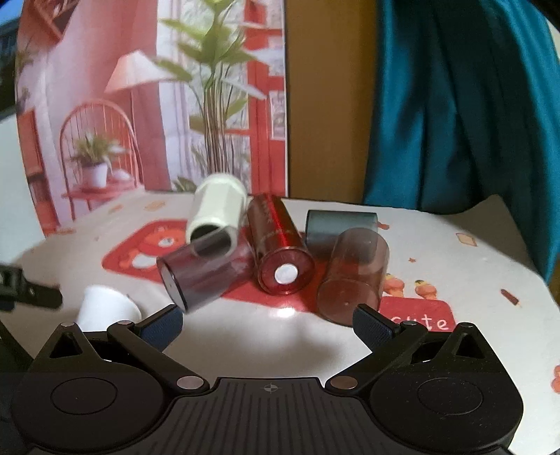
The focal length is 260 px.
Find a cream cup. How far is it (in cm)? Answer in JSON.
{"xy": [217, 213], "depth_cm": 32.7}
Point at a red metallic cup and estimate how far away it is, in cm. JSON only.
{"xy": [280, 248], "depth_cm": 26.3}
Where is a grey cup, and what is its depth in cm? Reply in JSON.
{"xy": [336, 223], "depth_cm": 30.9}
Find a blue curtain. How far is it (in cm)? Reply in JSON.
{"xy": [455, 105], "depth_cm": 31.0}
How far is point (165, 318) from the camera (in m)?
0.109
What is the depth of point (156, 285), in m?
0.305
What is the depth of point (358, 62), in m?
0.425
